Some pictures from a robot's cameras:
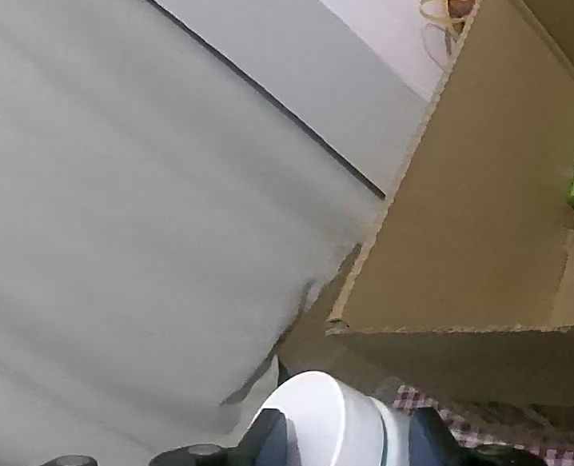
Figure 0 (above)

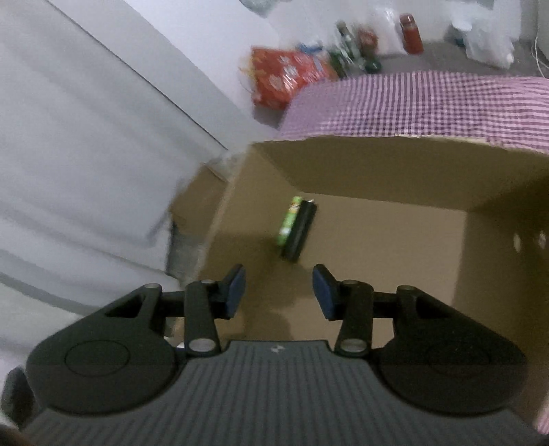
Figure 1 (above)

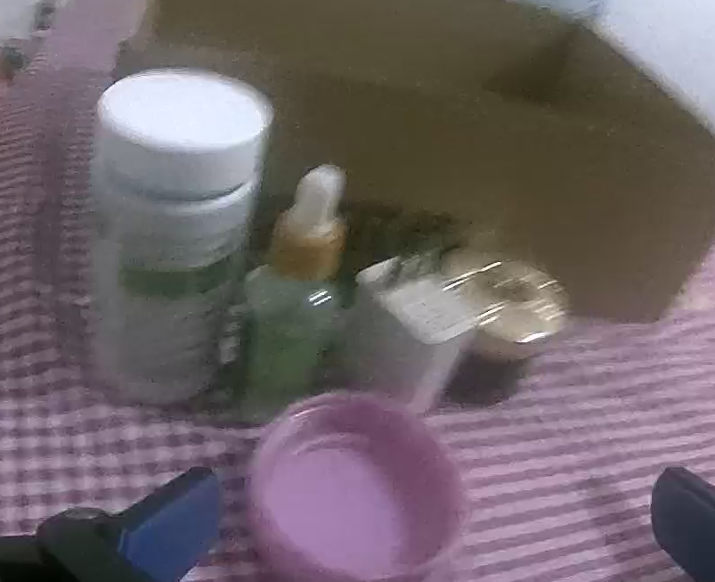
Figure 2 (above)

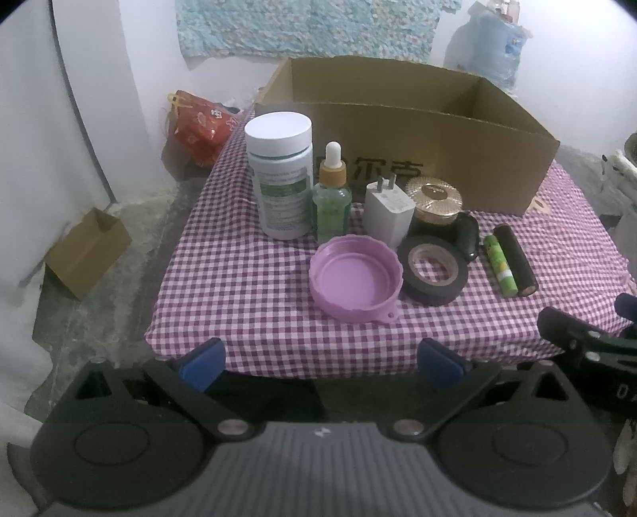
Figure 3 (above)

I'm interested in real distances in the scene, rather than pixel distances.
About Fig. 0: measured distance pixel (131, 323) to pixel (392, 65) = 28.1 inches.
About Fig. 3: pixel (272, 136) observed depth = 7.9 inches.
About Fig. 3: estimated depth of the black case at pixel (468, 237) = 10.6 inches.
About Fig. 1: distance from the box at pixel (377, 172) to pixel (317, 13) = 49.1 inches.
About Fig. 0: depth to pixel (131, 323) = 45.8 inches.
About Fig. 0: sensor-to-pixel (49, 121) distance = 43.5 inches.
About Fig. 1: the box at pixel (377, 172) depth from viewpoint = 10.1 inches.
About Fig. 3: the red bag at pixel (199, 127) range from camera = 36.1 inches.
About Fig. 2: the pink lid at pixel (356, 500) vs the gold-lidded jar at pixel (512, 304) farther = The gold-lidded jar.
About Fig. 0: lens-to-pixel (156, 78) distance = 48.3 inches.
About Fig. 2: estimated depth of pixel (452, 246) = 11.8 inches.
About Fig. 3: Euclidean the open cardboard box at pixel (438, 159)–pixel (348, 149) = 3.6 inches.
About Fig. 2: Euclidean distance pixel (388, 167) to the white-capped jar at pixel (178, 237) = 3.9 inches.
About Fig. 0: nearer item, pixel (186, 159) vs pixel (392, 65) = Pixel (392, 65).
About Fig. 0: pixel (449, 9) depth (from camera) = 43.7 inches.
